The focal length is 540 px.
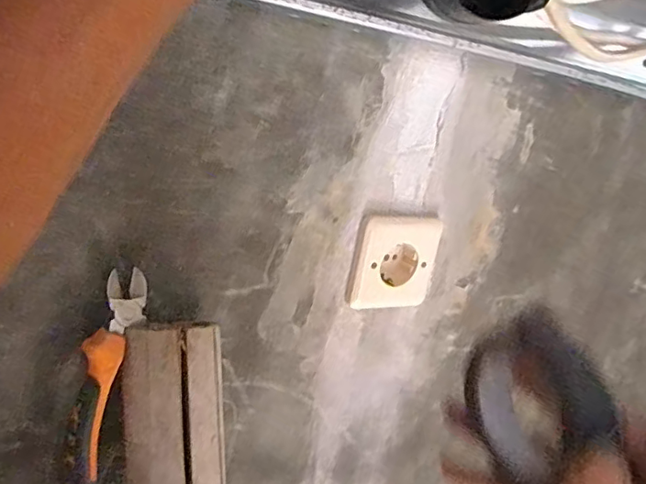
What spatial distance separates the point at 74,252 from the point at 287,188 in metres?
0.15

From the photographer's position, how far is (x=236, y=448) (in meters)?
0.45

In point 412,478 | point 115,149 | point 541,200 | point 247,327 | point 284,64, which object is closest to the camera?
point 115,149

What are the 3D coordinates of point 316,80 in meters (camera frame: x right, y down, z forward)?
(-0.007, -0.110, 0.376)

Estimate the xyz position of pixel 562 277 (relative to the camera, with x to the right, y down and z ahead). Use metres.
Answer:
(0.238, 0.036, 0.592)

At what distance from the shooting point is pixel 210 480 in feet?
1.12

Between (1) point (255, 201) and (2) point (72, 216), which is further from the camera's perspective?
(1) point (255, 201)

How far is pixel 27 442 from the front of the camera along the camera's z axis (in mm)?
349

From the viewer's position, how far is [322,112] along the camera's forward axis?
1.271ft

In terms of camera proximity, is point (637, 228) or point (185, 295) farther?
point (637, 228)

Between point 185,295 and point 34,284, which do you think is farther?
point 185,295

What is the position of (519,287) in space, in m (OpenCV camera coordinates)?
(0.188, 0.045, 0.564)

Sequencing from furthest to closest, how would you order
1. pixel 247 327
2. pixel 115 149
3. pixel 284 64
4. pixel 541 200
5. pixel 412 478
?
pixel 412 478, pixel 541 200, pixel 247 327, pixel 284 64, pixel 115 149

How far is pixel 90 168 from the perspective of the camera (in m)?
0.32

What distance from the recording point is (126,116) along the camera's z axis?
317mm

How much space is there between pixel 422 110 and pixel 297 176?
0.378 feet

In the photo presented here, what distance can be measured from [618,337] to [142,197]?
594 millimetres

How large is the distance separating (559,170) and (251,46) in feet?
1.09

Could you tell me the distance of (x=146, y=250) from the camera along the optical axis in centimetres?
35.1

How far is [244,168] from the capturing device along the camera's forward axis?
37.1 centimetres

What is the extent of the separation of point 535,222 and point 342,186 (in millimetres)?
221

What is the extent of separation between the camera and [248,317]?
16.30 inches

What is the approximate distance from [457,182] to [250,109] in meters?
0.20
